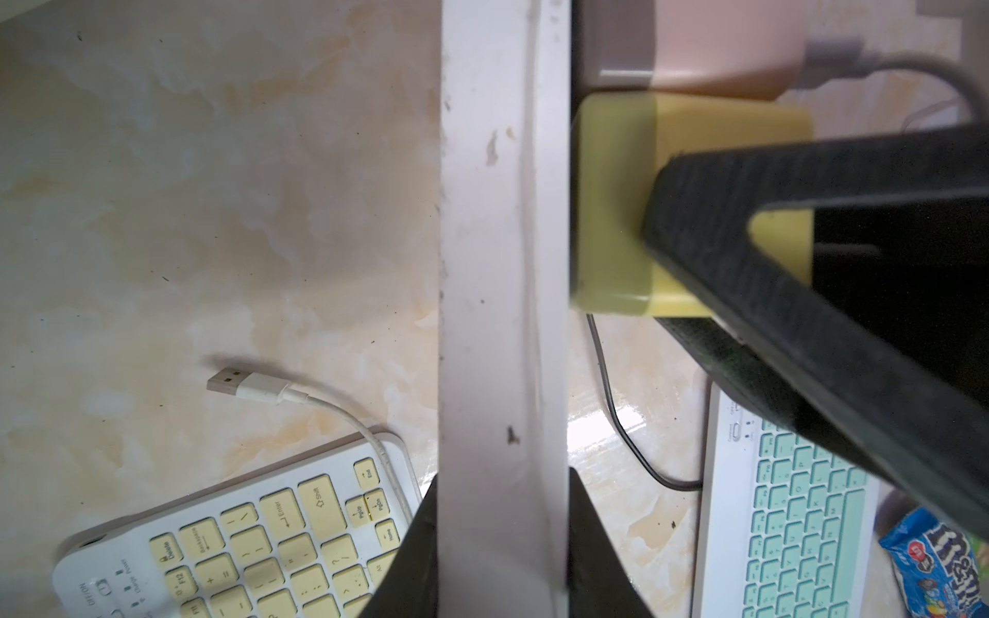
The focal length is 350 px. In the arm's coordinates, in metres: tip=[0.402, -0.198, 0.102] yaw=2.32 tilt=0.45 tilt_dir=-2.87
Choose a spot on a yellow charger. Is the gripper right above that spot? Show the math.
Yellow charger: pixel (633, 130)
Where the gripper would land: (498, 491)
Offset right in the image: about 0.020 m
Offset up in the image: about 0.081 m
Image right, in the arm's axes = (cos(yaw), sin(yaw)) = (cos(2.32), sin(2.32)) = (-0.681, 0.732)
Image up, in the arm's axes = (-sin(yaw), cos(yaw)) = (-0.732, -0.681)
Move = offset right * image right + offset up * image up = 0.020 * (-0.681, 0.732) + 0.081 * (-0.732, -0.681) = (-0.073, -0.041) m
Goal = tip + move = (0.402, -0.198) + (-0.073, -0.041) = (0.329, -0.239) m
Length of the move = sqrt((-0.073)^2 + (-0.041)^2) = 0.084 m
Lined up (within 0.02 m)? 0.084 >= 0.02, so no
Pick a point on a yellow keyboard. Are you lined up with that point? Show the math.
Yellow keyboard: pixel (286, 546)
Where the gripper would land: (498, 491)
Offset right in the image: about -0.086 m
Offset up in the image: about -0.068 m
Image right, in the arm's axes = (cos(yaw), sin(yaw)) = (cos(2.32), sin(2.32)) = (-0.681, 0.732)
Image up, in the arm's axes = (-sin(yaw), cos(yaw)) = (-0.732, -0.681)
Move = offset right * image right + offset up * image up = -0.086 * (-0.681, 0.732) + (-0.068) * (-0.732, -0.681) = (0.108, -0.017) m
Goal = tip + move = (0.402, -0.198) + (0.108, -0.017) = (0.510, -0.215) m
Length of the move = sqrt(0.108^2 + (-0.017)^2) = 0.109 m
Lined up (within 0.02 m)? 0.109 >= 0.02, so no
